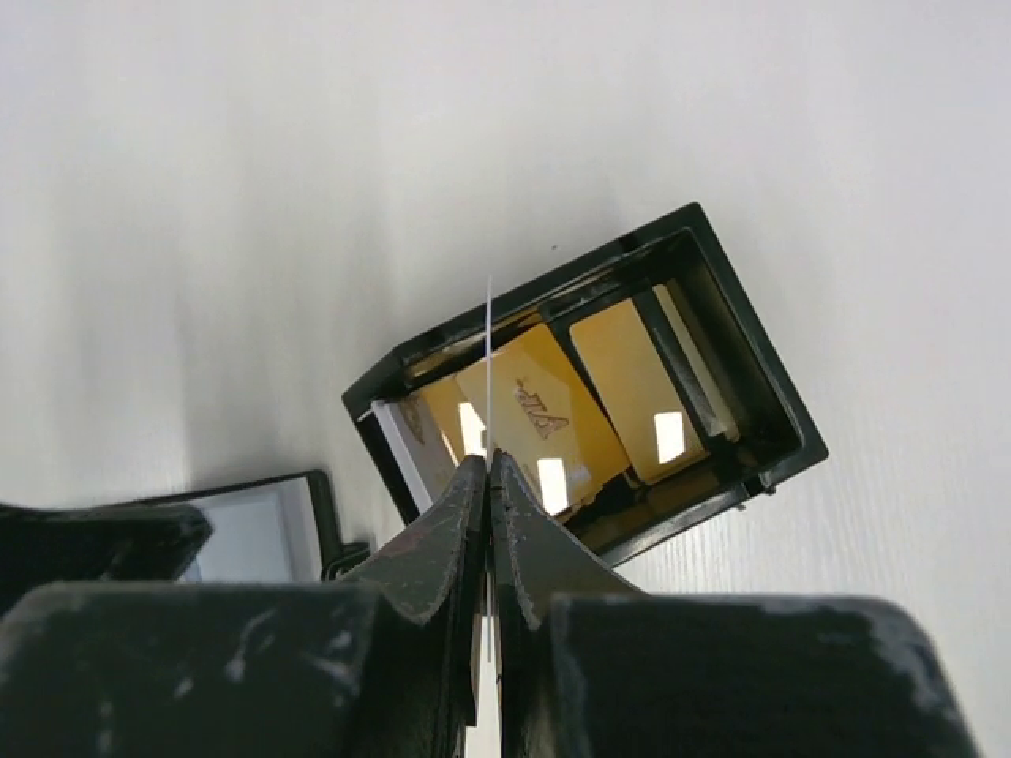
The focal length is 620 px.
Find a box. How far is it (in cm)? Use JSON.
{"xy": [683, 422], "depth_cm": 31.2}
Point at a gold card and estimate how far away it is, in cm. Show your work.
Location: (548, 422)
Endpoints: (499, 350), (593, 494)
Span in the image = √((593 − 499)² + (494 − 350)²) = 172 px
Actual span ≈ 8.6 cm
Depth = focal length × actual span ÷ span in the image = 620 × 8.6 ÷ 172 = 31.0 cm
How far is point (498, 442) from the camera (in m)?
0.308
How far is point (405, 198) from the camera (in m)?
0.339
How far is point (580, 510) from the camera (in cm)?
30.9
